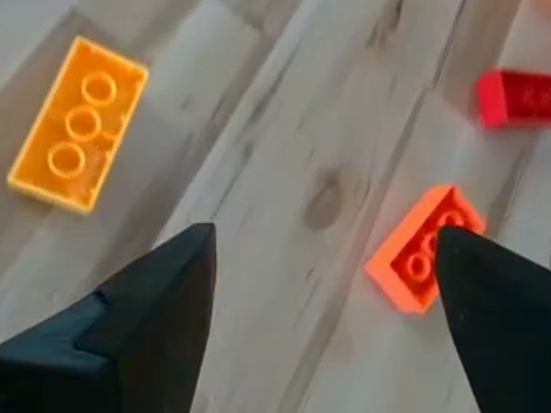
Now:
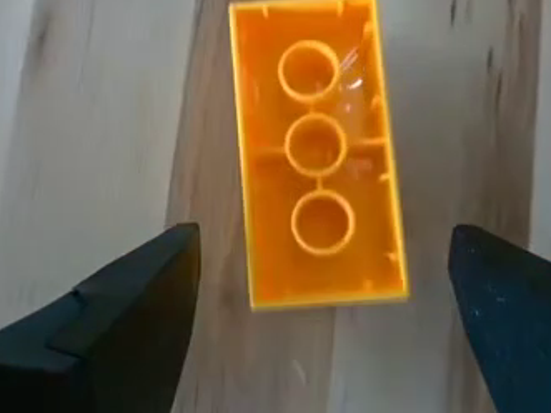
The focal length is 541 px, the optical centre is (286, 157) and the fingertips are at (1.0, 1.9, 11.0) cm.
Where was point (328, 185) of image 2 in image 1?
[79, 145]
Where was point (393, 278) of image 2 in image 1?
[87, 201]
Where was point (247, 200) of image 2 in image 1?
[36, 129]
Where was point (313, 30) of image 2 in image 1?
[111, 71]
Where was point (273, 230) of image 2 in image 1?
[39, 151]
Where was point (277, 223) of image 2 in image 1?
[43, 149]
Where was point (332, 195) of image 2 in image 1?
[78, 150]
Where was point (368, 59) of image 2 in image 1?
[130, 98]
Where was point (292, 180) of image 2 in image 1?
[62, 133]
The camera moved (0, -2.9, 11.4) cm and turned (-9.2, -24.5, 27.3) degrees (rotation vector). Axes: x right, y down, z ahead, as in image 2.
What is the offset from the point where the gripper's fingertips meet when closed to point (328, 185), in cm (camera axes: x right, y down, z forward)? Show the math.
In image 1: (79, 145)
Lens distortion: small
Without the rotation = (79, 145) rotated by (9.2, 24.5, -27.3) degrees = (308, 101)
Shift in y = 101 − 185 = -84 px
Pixels from centre = 101 − 157 = -56 px
Depth = (focal length × move down − pixels from centre × move ahead) ÷ shift = (541 × (-2.9) − (-56) × 11.4) ÷ (-84) = (-1568.9 − (-638.4)) ÷ (-84) = -930.5 ÷ (-84) = 11.1 cm
Right of the camera = (x − centre x) × depth ÷ focal length = (328 − 286) × 11.1 ÷ 541 = 0.9 cm
Down from the camera = (y − centre y) × depth ÷ focal length = (185 − 157) × 11.1 ÷ 541 = 0.6 cm
From the fingertips = (right, down, depth) − fingertips = (0.9, 0.6, 11.1) − (1.0, 1.9, 11.0) = (-0.1, -1.3, 0.1) cm
If I closed now, would that point be between the fingertips? maybe
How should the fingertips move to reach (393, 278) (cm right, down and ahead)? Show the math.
In image 1: (87, 201)
Lens distortion: small
Without the rotation = (87, 201) rotated by (9.2, 24.5, -27.3) degrees = (339, 144)
Shift in y = 144 − 278 = -134 px
Pixels from centre = 144 − 157 = -13 px
Depth = (focal length × move down − pixels from centre × move ahead) ÷ shift = (541 × (-2.9) − (-13) × 11.4) ÷ (-134) = (-1568.9 − (-148.2)) ÷ (-134) = -1420.7 ÷ (-134) = 10.6 cm
Right of the camera = (x − centre x) × depth ÷ focal length = (393 − 286) × 10.6 ÷ 541 = 2.1 cm
Down from the camera = (y − centre y) × depth ÷ focal length = (278 − 157) × 10.6 ÷ 541 = 2.4 cm
From the fingertips = (right, down, depth) − fingertips = (2.1, 2.4, 10.6) − (1.0, 1.9, 11.0) = (1.1, 0.5, -0.4) cm
If I closed now, would that point be between the fingertips? yes
